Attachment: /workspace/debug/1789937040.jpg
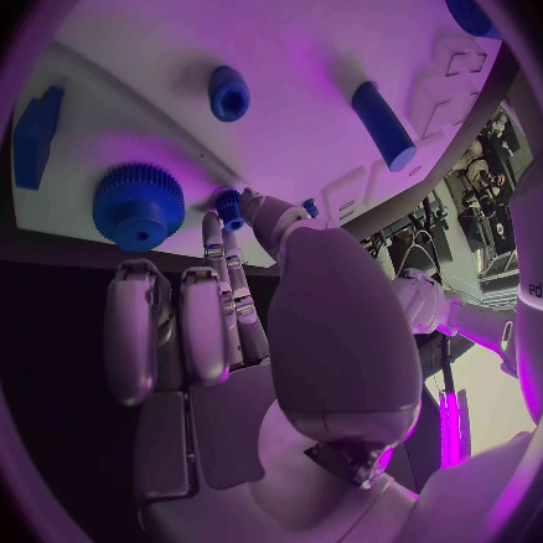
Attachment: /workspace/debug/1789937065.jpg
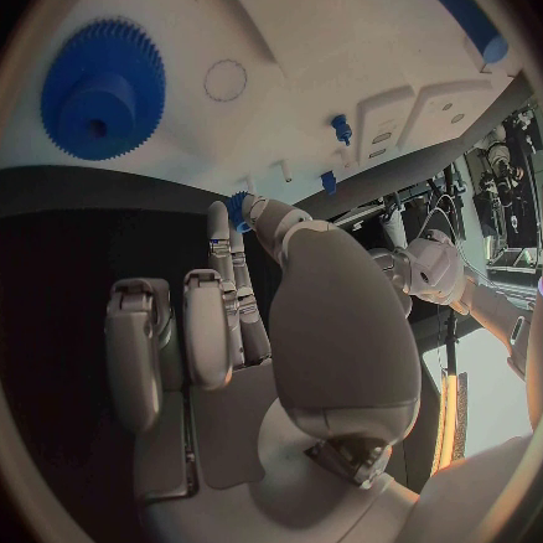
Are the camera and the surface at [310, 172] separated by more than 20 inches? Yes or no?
No.
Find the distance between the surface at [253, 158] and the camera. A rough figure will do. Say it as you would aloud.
Six inches.
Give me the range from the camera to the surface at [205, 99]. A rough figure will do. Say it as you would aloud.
Three inches.
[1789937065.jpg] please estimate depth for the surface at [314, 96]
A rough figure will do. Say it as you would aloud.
Four inches.
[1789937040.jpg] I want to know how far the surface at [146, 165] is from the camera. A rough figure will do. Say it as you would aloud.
Three inches.
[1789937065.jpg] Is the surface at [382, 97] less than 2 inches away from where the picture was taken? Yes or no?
No.
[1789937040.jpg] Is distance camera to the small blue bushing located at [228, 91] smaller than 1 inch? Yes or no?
No.
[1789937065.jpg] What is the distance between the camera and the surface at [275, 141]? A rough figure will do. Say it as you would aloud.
Five inches.
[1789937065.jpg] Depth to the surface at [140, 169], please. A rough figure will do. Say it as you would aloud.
Four inches.
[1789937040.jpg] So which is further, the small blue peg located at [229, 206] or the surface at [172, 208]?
The small blue peg located at [229, 206].
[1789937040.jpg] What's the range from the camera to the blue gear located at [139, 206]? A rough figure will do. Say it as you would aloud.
Three inches.
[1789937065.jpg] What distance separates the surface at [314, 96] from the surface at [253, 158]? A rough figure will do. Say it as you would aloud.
Three inches.
